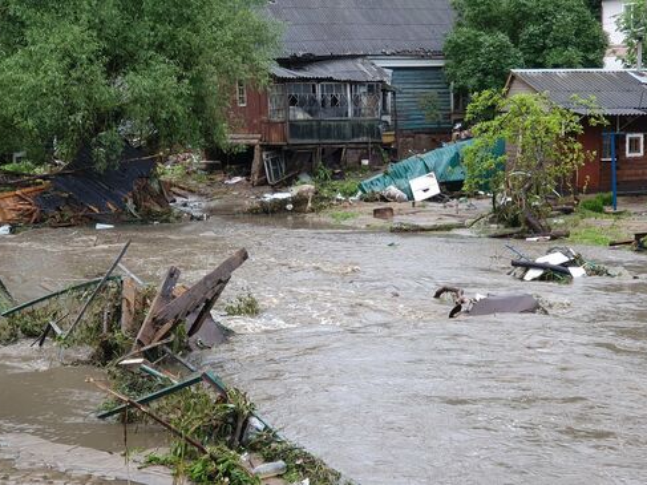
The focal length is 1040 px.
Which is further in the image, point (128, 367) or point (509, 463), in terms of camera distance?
point (128, 367)

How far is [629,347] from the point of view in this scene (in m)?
12.8

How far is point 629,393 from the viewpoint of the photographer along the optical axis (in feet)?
35.0

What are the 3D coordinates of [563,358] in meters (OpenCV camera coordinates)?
(2.81, 1.35, 12.18)

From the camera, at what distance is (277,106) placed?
35320mm

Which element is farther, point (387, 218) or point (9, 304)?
point (387, 218)

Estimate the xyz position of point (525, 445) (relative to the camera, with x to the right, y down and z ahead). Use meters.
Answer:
(1.74, 1.75, 8.98)

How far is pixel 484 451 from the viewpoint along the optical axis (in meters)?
8.86

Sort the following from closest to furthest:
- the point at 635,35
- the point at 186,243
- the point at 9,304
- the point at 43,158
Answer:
the point at 9,304, the point at 186,243, the point at 43,158, the point at 635,35

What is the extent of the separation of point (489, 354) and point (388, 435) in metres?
3.40

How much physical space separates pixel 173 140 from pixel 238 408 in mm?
20562

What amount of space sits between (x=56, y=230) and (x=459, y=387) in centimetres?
1759

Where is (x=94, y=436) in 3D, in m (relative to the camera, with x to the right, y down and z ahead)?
(-2.04, 1.73, 9.23)

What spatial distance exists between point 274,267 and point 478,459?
1125 centimetres

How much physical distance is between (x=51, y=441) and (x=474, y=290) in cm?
926

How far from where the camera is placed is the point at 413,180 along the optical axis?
1277 inches

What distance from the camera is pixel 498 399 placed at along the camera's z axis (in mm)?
10425

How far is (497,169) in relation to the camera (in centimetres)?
2602

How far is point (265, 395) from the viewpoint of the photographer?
1080 centimetres

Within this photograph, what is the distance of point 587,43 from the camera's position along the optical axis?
3684 centimetres

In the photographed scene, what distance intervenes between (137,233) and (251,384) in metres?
15.5

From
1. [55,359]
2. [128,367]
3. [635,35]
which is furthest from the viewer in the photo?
[635,35]

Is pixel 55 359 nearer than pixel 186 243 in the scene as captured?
Yes
